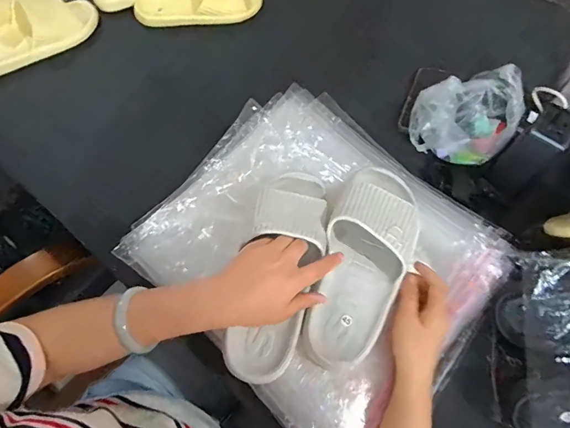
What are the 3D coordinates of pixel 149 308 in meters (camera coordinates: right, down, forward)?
(-0.140, 0.097, 0.386)

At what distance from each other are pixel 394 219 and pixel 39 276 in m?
0.62

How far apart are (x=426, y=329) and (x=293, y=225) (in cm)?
19.8

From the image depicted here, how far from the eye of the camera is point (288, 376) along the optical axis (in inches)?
16.71

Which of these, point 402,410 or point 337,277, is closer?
point 402,410

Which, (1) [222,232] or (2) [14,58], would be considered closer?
(1) [222,232]

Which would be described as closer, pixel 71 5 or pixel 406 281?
pixel 406 281

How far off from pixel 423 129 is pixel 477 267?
0.750 feet

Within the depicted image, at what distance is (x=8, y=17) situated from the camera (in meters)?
0.70

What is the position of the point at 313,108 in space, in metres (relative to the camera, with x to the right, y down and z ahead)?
(0.045, -0.164, 0.578)

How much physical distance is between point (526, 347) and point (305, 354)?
0.25 m

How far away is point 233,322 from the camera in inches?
15.12

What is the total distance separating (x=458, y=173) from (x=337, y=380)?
14.60 inches

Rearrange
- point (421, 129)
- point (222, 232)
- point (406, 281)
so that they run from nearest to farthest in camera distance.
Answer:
point (406, 281) < point (222, 232) < point (421, 129)

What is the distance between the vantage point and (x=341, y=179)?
53.8 cm

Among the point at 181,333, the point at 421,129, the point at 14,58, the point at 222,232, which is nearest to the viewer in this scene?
the point at 181,333

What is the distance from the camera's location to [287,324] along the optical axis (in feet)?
1.42

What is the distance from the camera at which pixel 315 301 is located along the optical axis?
42.7 cm

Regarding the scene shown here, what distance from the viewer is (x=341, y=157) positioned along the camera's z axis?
1.821 ft

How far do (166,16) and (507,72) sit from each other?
24.42 inches

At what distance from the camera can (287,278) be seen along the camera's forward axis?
1.311ft

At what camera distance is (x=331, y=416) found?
410 millimetres

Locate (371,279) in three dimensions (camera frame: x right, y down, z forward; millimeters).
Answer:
(109, 83, 471)
